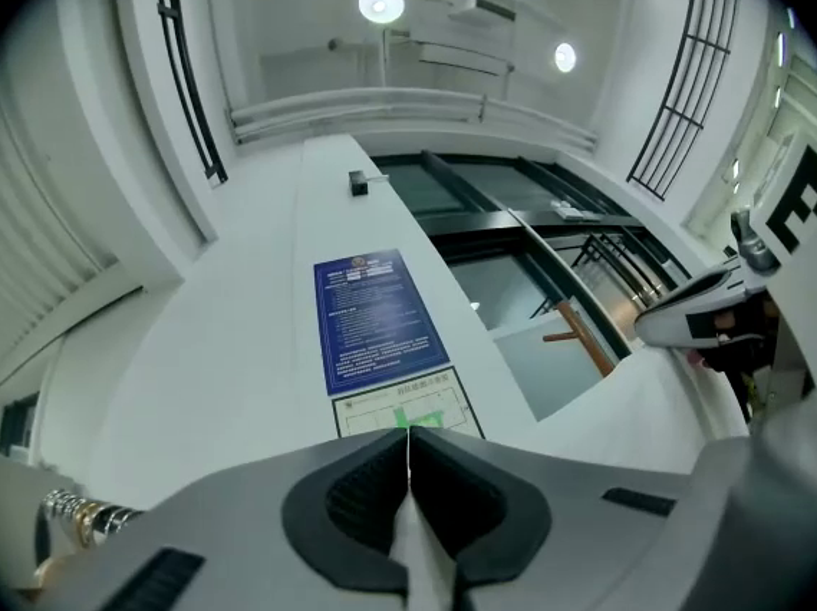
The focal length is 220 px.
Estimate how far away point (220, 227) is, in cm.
90.8
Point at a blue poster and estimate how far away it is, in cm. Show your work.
Position in the image: (378, 334)
Opposite edges: (320, 330), (424, 308)
Apparent span = sqrt((424 - 320)^2 + (330 - 308)^2) = 106 px
Real span: about 29.1 cm
Distance = focal length * real span / apparent span = 220 * 29.1 / 106 = 60.4 cm
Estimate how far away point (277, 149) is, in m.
1.797
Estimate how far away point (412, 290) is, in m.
0.648
